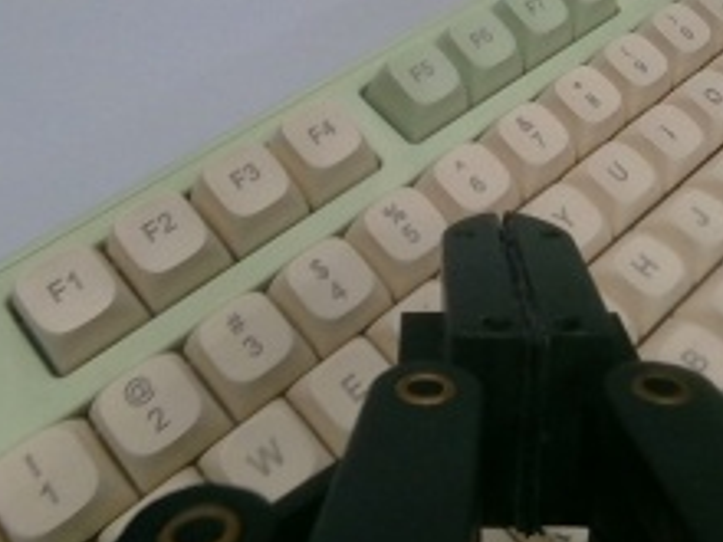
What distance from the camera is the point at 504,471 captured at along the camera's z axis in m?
0.077

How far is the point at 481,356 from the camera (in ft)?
0.247

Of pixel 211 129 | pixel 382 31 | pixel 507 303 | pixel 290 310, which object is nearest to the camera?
pixel 507 303

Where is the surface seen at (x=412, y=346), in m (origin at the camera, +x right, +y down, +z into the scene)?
(0.006, 0.009, 0.084)

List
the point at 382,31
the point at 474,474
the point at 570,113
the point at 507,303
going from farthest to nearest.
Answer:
the point at 382,31 > the point at 570,113 > the point at 507,303 > the point at 474,474

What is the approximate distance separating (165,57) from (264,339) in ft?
0.392

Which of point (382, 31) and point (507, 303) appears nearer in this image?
point (507, 303)

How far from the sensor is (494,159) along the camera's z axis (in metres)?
0.149

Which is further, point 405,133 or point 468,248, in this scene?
point 405,133

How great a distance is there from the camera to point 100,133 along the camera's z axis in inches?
7.77

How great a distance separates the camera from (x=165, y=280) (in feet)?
0.439

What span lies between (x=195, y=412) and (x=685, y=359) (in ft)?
0.294

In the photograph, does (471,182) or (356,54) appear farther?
(356,54)

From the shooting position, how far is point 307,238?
0.145 m

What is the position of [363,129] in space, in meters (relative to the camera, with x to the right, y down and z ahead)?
(0.001, -0.032, 0.160)

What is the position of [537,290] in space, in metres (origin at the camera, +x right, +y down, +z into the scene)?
(0.020, 0.002, 0.081)

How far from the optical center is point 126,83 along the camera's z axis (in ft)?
0.679

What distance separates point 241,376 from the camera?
0.410 feet

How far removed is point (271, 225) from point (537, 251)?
0.068 metres

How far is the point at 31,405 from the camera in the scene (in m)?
0.128

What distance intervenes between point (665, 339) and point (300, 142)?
0.082 meters

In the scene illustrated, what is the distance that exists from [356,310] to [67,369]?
2.04 inches

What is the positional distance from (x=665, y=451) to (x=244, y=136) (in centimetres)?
11.3
